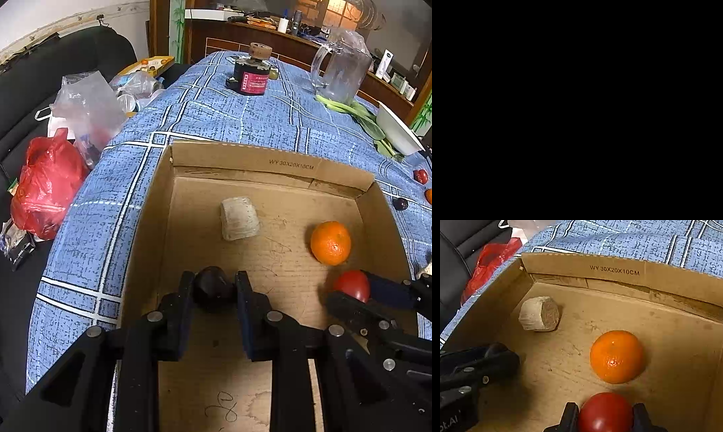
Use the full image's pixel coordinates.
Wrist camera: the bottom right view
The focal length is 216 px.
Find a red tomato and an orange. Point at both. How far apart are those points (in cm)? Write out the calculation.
Red tomato: pixel (605, 420), depth ≈ 10.2 cm
Orange: pixel (615, 356), depth ≈ 12.5 cm
Difference across the image ≈ 3.2 cm
Depth difference = 12.5 - 10.2 = 2.3 cm
Total distance = √(difference across the image² + depth difference²) = √(3.2² + 2.3²) = 3.9 cm
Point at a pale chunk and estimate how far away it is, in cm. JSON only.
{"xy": [539, 314], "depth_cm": 15.5}
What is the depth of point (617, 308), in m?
0.174
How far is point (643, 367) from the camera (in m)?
0.145
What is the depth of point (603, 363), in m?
0.127
